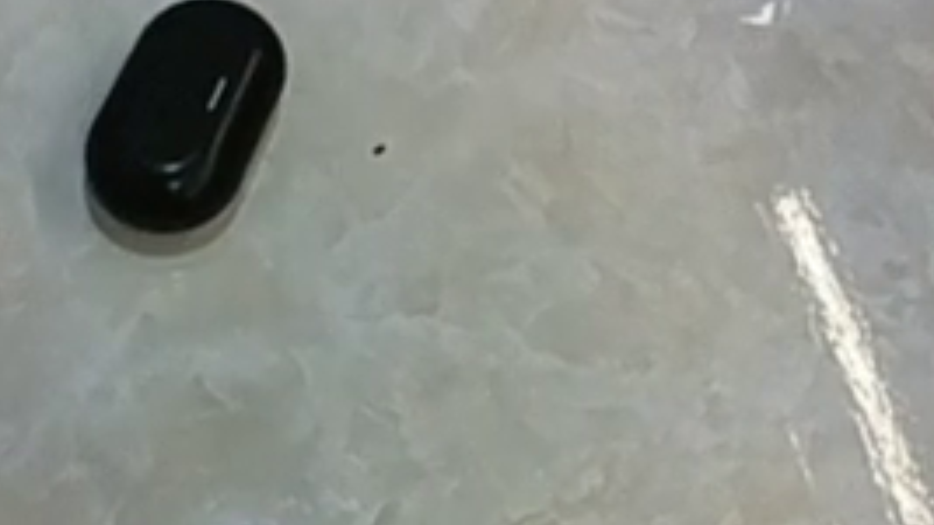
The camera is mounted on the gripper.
1. What's the distance to the black charging case at (180, 124) from the camera position? Tell me briefly.
Somewhere near 28.0 centimetres.
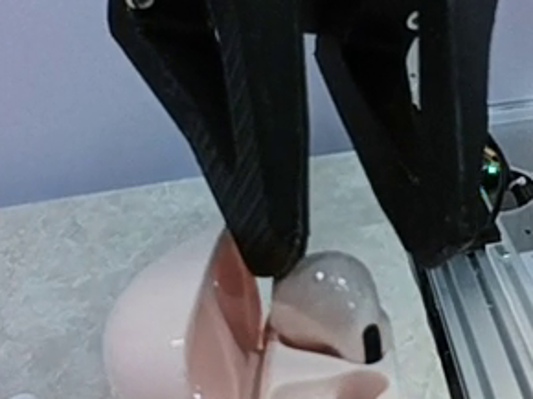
2. What's the distance to the earbud at (326, 309) from the camera position? Tell me briefly.
Somewhere near 9.0 centimetres.
